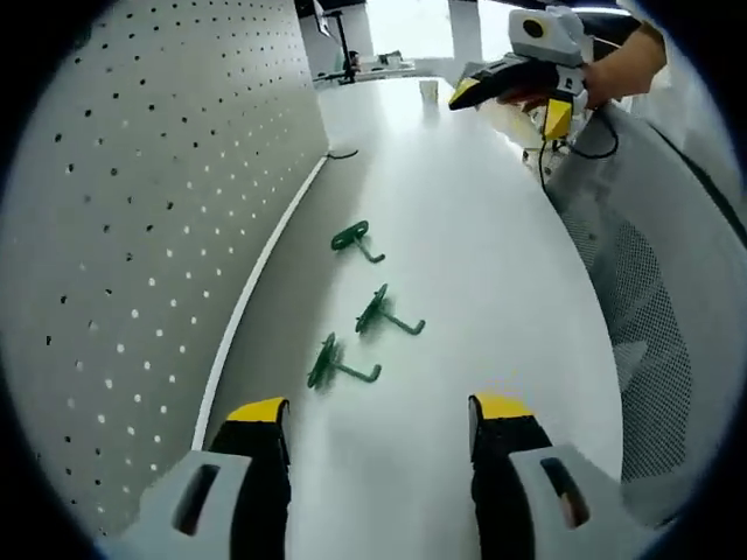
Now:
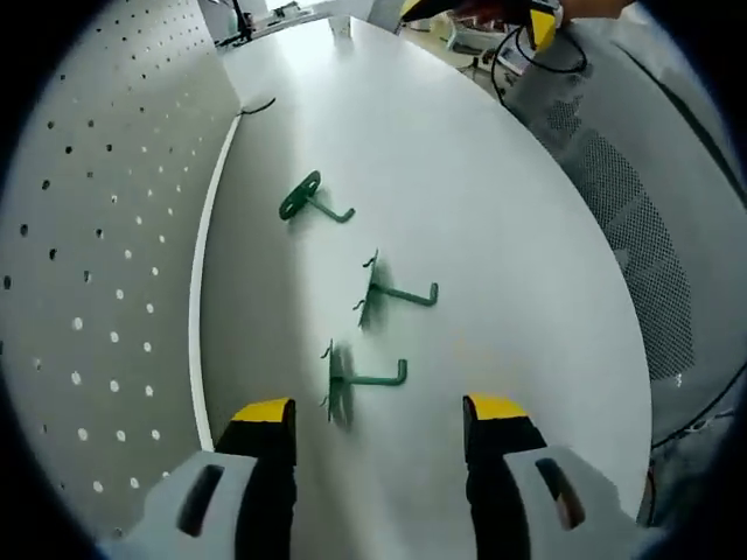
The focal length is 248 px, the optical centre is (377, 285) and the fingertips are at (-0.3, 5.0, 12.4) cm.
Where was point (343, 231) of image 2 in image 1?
[372, 268]
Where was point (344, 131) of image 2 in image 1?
[402, 193]
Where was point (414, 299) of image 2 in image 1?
[403, 326]
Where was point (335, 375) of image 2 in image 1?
[327, 359]
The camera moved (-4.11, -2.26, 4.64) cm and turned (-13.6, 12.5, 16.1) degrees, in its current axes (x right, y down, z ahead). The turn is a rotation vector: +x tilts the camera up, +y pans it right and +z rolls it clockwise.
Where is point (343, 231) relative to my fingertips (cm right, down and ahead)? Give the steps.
Same point in image 1: (372, 268)
Lens distortion: small
With the camera's turn undone = (372, 268) rotated by (13.6, -12.5, -16.1) degrees = (302, 216)
Parallax in x = 302 - 343 = -41 px
Pixels from centre = 302 - 377 = -75 px
Depth = (focal length × move right - pixels from centre × move ahead) / parallax = (248 × (-4.11) - (-75) × 4.64) / (-41) = (-1019.28 - (-348)) / (-41) = -671.28 / (-41) = 16.4 cm
Right of the camera = (x - centre x) × depth / focal length = (343 - 377) × 16.4 / 248 = -2.2 cm
Down from the camera = (y - centre y) × depth / focal length = (231 - 285) × 16.4 / 248 = -3.6 cm
Offset = (right, down, depth) - fingertips = (-2.2, -3.6, 16.4) - (-0.3, 5.0, 12.4) = (-1.9, -8.6, 4.0) cm
Between the fingers? no
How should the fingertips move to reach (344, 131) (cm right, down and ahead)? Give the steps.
Same point in image 1: (402, 193)
Lens distortion: too large to triangulate
Depth ≈ 21.3 cm
Right of the camera ≈ -3.3 cm
Down from the camera ≈ -15.5 cm
Offset = (right, down, depth) - fingertips = (-3.3, -15.5, 21.3) - (-0.3, 5.0, 12.4) = (-3.0, -20.5, 8.9) cm
Between the fingers? no
